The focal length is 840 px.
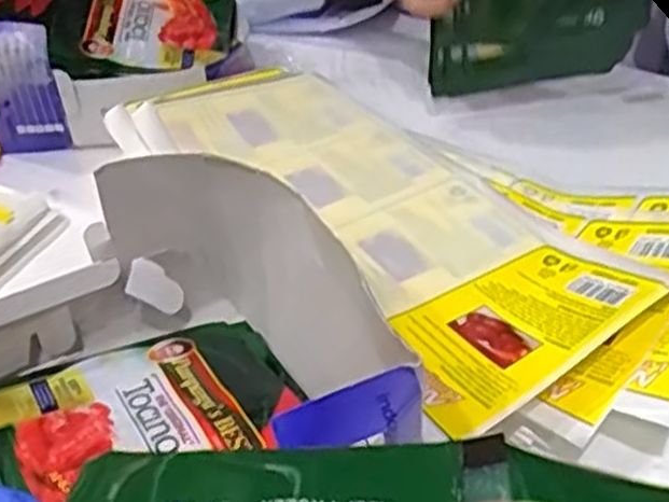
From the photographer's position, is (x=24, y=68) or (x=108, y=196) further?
(x=24, y=68)

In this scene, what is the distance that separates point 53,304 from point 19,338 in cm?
2.6

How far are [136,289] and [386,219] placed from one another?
158 mm

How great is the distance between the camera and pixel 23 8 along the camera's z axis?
0.685m

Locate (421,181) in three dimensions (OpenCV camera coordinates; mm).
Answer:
(56, -45, 546)

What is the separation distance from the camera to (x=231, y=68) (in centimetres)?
67.3

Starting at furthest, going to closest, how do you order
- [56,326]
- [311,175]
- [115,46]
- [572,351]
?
1. [115,46]
2. [311,175]
3. [56,326]
4. [572,351]

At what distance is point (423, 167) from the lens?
22.14 inches

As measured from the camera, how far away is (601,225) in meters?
0.514

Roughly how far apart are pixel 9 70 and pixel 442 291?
36.4cm

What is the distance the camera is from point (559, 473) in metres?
0.174

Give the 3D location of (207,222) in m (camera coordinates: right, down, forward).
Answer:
(-0.072, -0.016, 0.476)

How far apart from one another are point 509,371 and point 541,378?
0.017m

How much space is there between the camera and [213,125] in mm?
601

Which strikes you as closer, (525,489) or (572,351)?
(525,489)

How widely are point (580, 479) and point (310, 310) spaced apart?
255 millimetres

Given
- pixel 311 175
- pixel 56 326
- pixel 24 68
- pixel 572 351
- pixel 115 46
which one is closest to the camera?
pixel 572 351

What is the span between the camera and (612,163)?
2.191 ft

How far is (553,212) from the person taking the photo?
0.539 m

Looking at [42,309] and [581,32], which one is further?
[581,32]

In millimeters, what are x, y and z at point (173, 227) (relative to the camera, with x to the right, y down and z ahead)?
(-90, -13, 470)

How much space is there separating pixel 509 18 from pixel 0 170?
1.347ft

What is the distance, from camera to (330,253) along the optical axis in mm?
397
